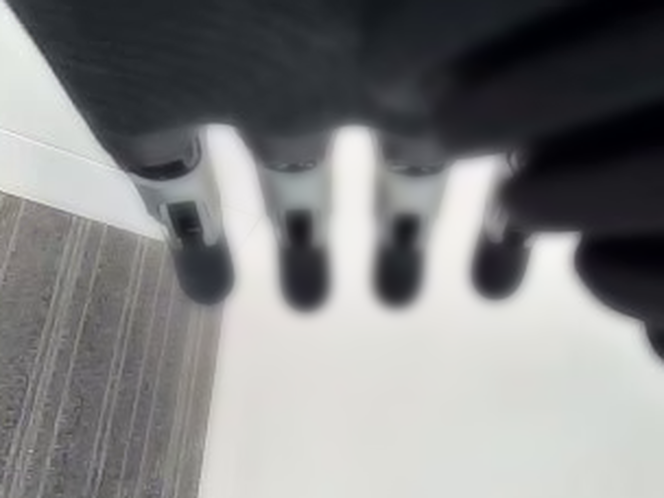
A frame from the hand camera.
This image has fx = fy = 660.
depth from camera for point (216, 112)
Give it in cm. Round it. 9
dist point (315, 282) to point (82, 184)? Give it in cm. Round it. 56
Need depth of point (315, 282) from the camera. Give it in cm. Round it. 17
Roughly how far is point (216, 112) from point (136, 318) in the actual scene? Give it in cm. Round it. 62
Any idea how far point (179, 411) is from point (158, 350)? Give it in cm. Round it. 7
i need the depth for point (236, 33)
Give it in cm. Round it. 8
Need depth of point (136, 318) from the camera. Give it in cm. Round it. 68
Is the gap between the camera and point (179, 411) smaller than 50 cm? no
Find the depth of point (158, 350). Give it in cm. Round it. 67
